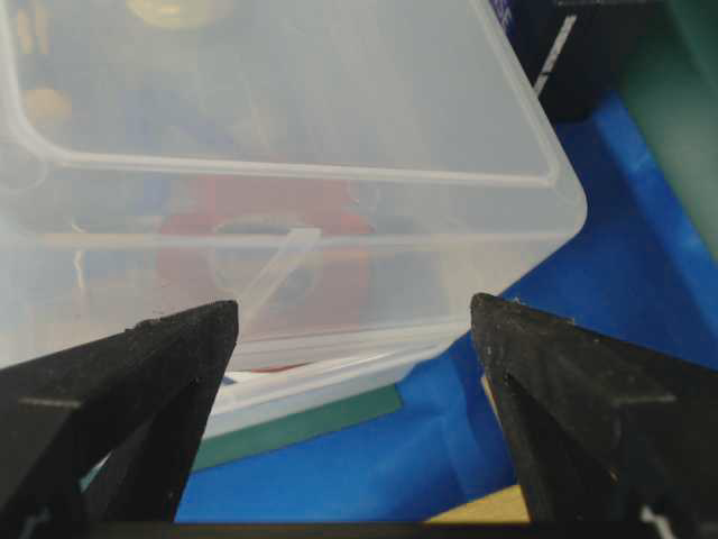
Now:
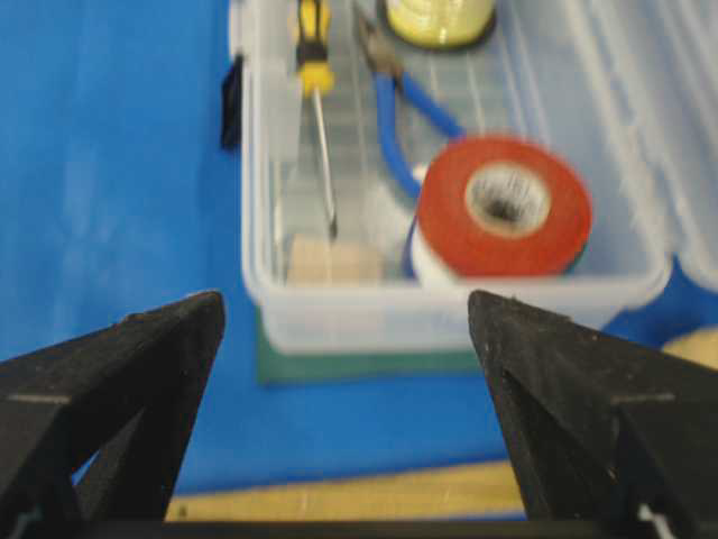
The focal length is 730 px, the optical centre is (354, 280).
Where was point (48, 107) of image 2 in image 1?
out of view
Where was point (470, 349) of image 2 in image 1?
[297, 421]
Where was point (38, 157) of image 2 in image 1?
out of view
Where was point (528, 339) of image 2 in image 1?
on the gripper
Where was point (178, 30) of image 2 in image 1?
out of view
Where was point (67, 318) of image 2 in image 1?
out of view
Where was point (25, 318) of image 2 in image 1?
out of view
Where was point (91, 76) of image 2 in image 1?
out of view
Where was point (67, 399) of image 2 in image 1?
on the gripper
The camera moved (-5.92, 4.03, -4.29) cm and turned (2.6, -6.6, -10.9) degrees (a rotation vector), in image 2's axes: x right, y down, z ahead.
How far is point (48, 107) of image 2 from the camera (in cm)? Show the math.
In image 1: out of view, so can't triangulate
Depth by eye ≈ 42.2 cm
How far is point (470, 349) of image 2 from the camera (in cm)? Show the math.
In image 1: (297, 421)
Lens distortion: small
With the camera's turn undone = (297, 421) rotated by (-2.6, 6.6, 10.9) degrees = (352, 449)
Shift in x = 352 − 470 = -118 px
Pixels from centre = 352 − 354 = -2 px
Depth = (focal length × move right − pixels from centre × move ahead) ÷ shift = (730 × (-5.92) − (-2) × (-4.29)) ÷ (-118) = (-4321.6 − 8.58) ÷ (-118) = -4330.18 ÷ (-118) = 36.7 cm
